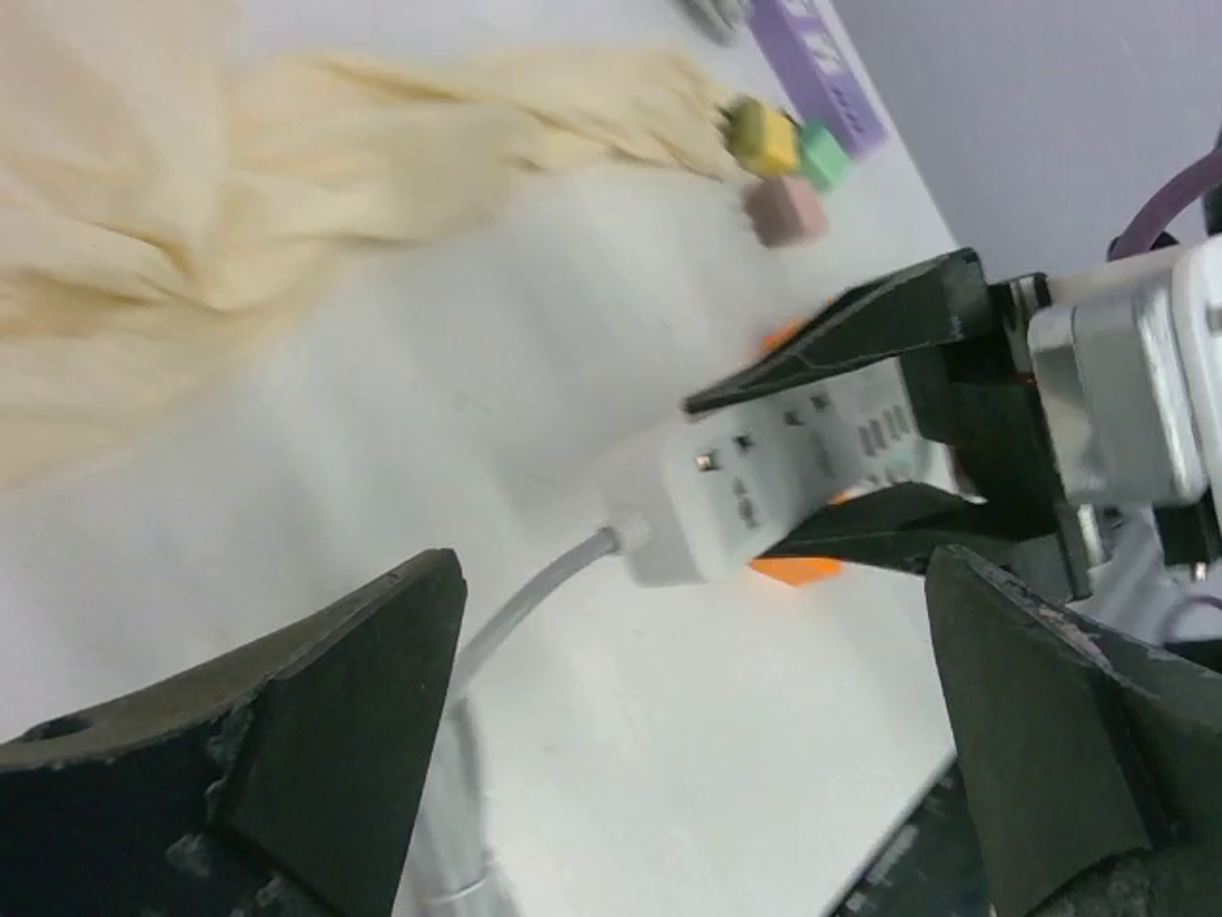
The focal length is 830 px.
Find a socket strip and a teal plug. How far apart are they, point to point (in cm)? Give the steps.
Socket strip: at (734, 472), depth ≈ 26.5 cm
Teal plug: at (823, 161), depth ≈ 58.2 cm
Offset across the image ≈ 22.8 cm
Depth offset = 58.2 - 26.5 = 31.7 cm
Total distance = √(offset across the image² + depth offset²) = √(22.8² + 31.7²) = 39.0 cm
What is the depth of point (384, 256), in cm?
37.6
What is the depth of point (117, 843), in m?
0.06
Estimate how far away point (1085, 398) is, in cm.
16.1
